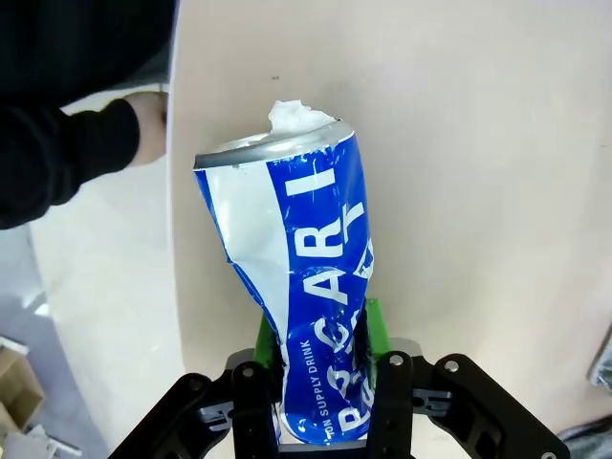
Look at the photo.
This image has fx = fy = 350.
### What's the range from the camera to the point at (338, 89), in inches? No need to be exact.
5 in or so.

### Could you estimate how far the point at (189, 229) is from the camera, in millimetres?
Its depth is about 160 mm.

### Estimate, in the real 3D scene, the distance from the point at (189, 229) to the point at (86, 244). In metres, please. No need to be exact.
My estimate is 1.22 m.

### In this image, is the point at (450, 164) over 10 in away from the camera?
No.

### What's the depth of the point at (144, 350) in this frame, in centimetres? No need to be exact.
127 cm from the camera.

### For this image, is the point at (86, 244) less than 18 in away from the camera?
No.

